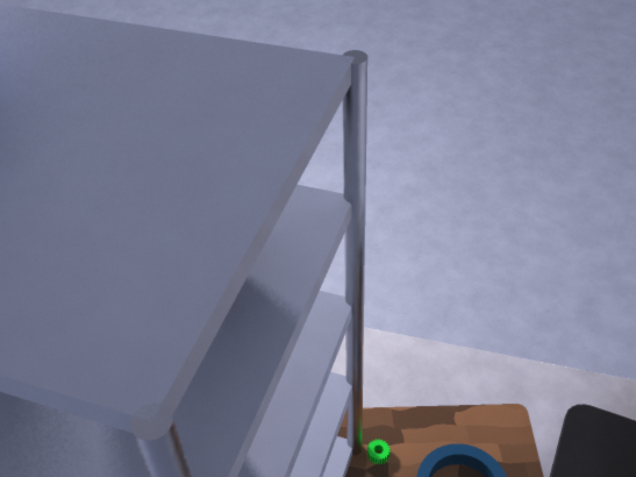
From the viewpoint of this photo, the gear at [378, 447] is 894 mm away.
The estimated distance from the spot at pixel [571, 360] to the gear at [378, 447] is 996 mm.
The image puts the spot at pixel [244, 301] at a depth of 536 mm.
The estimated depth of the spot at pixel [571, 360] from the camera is 1746 mm.
